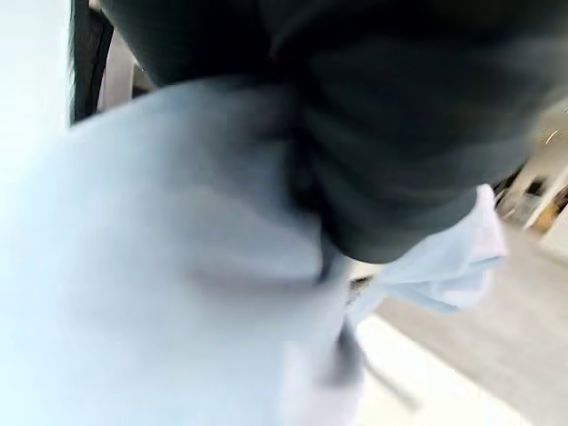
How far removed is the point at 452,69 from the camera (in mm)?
47

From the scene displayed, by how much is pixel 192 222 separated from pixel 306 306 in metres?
0.04

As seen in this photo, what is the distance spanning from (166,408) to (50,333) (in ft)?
0.11

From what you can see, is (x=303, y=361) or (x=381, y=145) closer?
(x=381, y=145)

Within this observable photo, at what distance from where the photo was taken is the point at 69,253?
0.229ft

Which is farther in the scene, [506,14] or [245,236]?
[245,236]

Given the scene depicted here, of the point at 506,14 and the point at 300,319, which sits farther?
the point at 300,319

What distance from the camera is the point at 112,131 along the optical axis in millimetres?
73

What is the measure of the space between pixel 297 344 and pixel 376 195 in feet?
0.16

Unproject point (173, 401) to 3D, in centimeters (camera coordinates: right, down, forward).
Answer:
(-3.0, 4.4, 7.2)

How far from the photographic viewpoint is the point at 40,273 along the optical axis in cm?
7.0

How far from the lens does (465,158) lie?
5.8cm

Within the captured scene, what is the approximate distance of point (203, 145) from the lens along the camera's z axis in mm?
74

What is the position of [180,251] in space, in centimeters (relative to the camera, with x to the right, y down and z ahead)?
(-2.8, 0.6, 7.2)

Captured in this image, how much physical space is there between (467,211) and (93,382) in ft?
0.35

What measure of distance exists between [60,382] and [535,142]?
12.6 cm

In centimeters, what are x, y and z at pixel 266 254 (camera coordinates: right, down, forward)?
(-0.6, 0.7, 7.6)

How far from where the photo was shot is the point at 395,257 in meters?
0.09

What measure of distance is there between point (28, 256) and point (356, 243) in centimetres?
8.7

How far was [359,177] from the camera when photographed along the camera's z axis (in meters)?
0.07

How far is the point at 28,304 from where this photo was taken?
69mm
